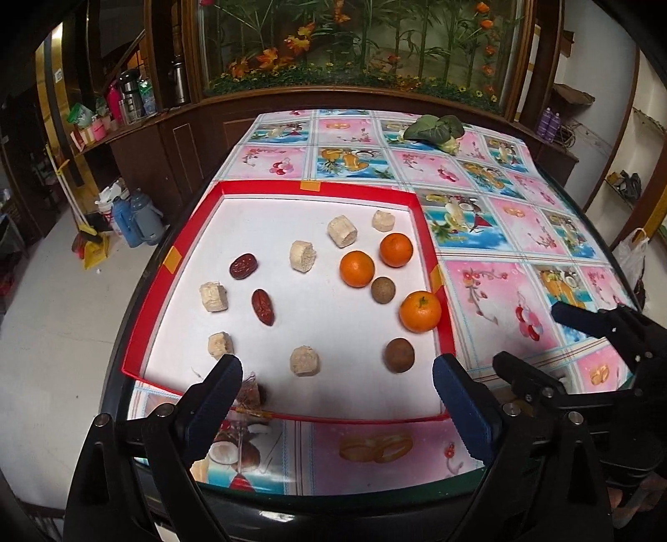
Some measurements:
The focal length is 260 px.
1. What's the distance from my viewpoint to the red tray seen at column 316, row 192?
0.31 m
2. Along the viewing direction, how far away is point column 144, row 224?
1.18 m
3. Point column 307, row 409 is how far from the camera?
0.17 m
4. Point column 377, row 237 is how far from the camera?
0.28 m
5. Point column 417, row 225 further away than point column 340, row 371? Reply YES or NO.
YES
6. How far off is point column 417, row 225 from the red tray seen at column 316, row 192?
0.13 m
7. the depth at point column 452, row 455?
0.15 m
